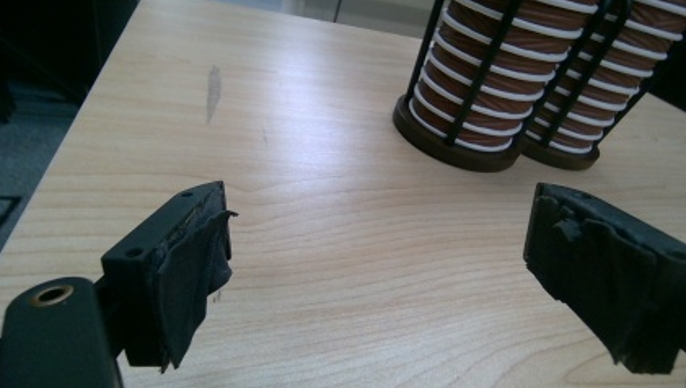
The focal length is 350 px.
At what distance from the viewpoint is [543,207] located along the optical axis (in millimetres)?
91

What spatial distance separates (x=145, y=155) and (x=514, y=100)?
0.228 metres

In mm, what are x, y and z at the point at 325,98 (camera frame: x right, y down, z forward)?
(-15, -80, 298)

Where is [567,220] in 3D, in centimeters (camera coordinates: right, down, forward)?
(5.3, 0.6, 8.3)

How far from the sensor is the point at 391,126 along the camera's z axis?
0.945 ft

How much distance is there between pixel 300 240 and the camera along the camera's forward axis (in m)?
0.174

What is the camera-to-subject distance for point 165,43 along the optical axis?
0.304 m

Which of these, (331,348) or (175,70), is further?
(175,70)

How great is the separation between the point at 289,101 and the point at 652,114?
561 millimetres

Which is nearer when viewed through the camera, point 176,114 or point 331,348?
point 331,348

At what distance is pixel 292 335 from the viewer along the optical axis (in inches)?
5.40

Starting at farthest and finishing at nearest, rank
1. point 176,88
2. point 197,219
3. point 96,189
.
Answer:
1. point 176,88
2. point 96,189
3. point 197,219

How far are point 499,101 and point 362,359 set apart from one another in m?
0.185

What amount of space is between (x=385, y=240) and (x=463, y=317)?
53mm

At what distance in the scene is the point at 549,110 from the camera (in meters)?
0.282

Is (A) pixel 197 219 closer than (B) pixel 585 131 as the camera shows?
Yes

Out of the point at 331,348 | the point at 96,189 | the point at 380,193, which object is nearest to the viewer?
the point at 331,348

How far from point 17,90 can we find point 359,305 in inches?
64.36

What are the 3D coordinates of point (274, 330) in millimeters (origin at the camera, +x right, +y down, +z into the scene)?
(-27, 53, 137)

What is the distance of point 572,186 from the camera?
28.7cm

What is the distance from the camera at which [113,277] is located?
64mm

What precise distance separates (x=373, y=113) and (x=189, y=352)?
0.229 meters

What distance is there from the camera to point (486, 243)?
0.675 feet
